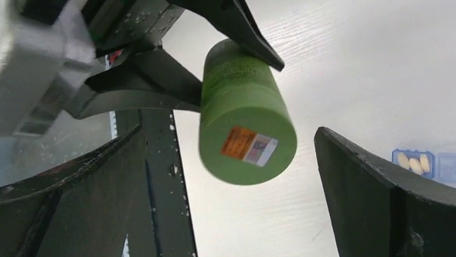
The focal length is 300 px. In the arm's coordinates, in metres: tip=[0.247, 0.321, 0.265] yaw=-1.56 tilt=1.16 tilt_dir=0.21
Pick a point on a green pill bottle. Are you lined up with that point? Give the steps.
Green pill bottle: pixel (248, 138)
Where the gripper would land, going straight down: (231, 134)
Offset right in the image ≈ 0.009 m
Offset up in the image ≈ -0.002 m
Image right, in the arm's axes = (cos(yaw), sin(yaw)) = (cos(-1.56), sin(-1.56)) = (0.011, -1.000)
Image up, in the arm's axes = (-sin(yaw), cos(yaw)) = (1.000, 0.011)
Move = offset right · image right + offset up · image up = 0.009 · (0.011, -1.000) + (-0.002) · (1.000, 0.011) = (-0.002, -0.009) m
New position = tip + move = (0.247, 0.321) + (-0.002, -0.009) = (0.245, 0.312) m
Length of the move = √((-0.002)² + (-0.009)²) = 0.009 m
Lined up (within 0.02 m)? 0.009 < 0.02, so yes
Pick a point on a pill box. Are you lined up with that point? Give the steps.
Pill box: pixel (450, 168)
Where the gripper would land, going straight down: (231, 134)
Offset right in the image ≈ 0.136 m
Offset up in the image ≈ -0.016 m
Image right, in the arm's axes = (cos(yaw), sin(yaw)) = (cos(-1.56), sin(-1.56)) = (0.011, -1.000)
Image up, in the arm's axes = (-sin(yaw), cos(yaw)) = (1.000, 0.011)
Move = offset right · image right + offset up · image up = 0.136 · (0.011, -1.000) + (-0.016) · (1.000, 0.011) = (-0.015, -0.136) m
New position = tip + move = (0.247, 0.321) + (-0.015, -0.136) = (0.232, 0.185) m
Length of the move = √((-0.015)² + (-0.136)²) = 0.137 m
Lined up (within 0.02 m)? 0.137 ≥ 0.02, so no
